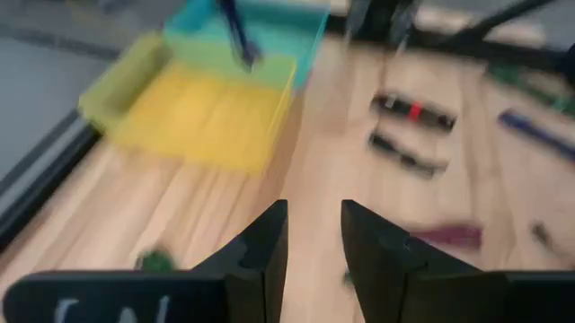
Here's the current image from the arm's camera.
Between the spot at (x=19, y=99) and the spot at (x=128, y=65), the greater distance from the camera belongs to the spot at (x=19, y=99).
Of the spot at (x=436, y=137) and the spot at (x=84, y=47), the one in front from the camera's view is the spot at (x=436, y=137).
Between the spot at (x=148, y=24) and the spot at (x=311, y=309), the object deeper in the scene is the spot at (x=148, y=24).
